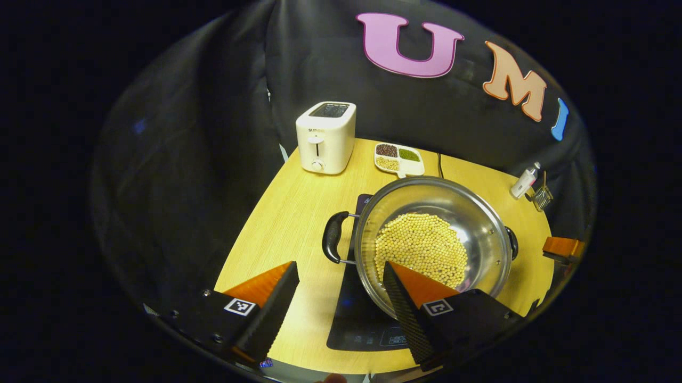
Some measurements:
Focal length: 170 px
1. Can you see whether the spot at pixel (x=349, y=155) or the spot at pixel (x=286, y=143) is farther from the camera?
spot at pixel (x=286, y=143)
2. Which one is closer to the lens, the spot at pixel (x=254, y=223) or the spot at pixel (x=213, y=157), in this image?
spot at pixel (x=254, y=223)
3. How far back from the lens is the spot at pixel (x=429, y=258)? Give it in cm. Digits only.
23.8
